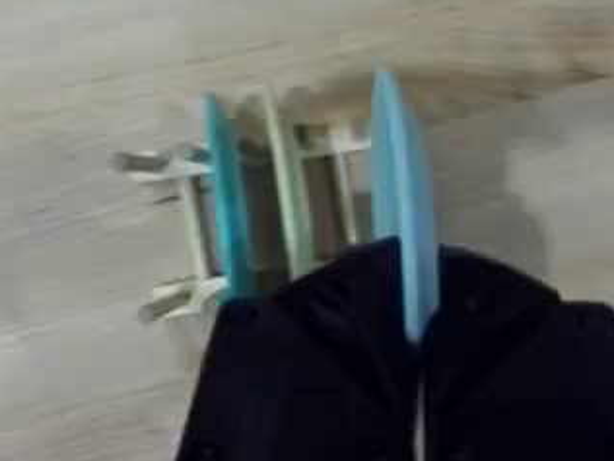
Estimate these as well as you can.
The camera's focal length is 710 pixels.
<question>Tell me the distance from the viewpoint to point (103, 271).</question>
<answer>39 cm.</answer>
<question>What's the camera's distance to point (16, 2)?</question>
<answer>39 cm.</answer>
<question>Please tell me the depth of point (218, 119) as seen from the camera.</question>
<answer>27 cm.</answer>
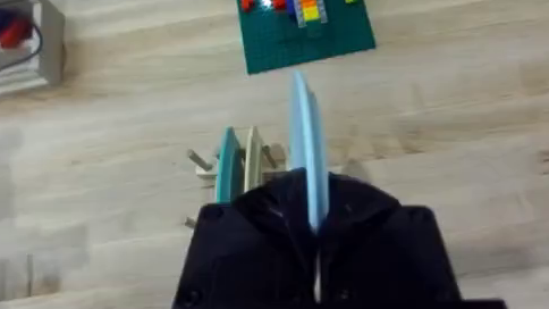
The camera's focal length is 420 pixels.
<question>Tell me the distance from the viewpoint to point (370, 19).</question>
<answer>51 cm.</answer>
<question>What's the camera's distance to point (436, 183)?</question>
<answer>44 cm.</answer>
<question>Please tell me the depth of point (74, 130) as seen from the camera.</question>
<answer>53 cm.</answer>
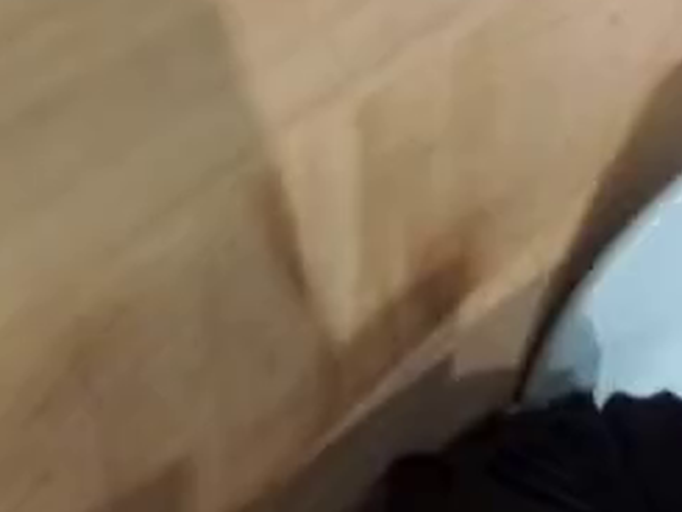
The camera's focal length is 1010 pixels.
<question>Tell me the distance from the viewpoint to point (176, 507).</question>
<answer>11 cm.</answer>
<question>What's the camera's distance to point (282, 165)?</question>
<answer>10 cm.</answer>
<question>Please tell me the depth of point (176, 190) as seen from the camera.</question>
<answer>8 cm.</answer>
